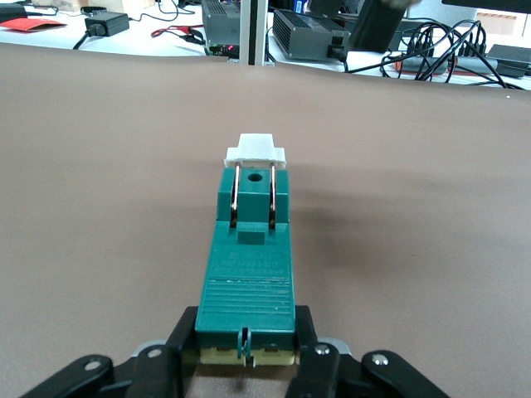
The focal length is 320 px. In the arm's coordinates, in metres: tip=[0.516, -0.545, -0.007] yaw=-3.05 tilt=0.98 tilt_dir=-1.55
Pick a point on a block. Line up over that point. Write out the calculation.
Block: pixel (250, 265)
Going straight down, the gripper lands at: (247, 324)
Error right in the picture: about -0.001 m
Error up in the picture: about 0.014 m
Picture right, in the arm's axes = (cos(yaw), sin(yaw)) = (cos(-3.05), sin(-3.05)) = (-0.996, -0.091)
Picture up, in the arm's axes = (-sin(yaw), cos(yaw)) = (0.091, -0.996)
Move = error right * picture right + error up * picture up = -0.001 * (-0.996, -0.091) + 0.014 * (0.091, -0.996) = (0.002, -0.014) m
Target = tip + move = (0.516, -0.545) + (0.002, -0.014) = (0.518, -0.559) m
Length of the move = sqrt(0.002^2 + (-0.014)^2) = 0.014 m
Lined up already (within 0.02 m)? 0.014 < 0.02, so yes
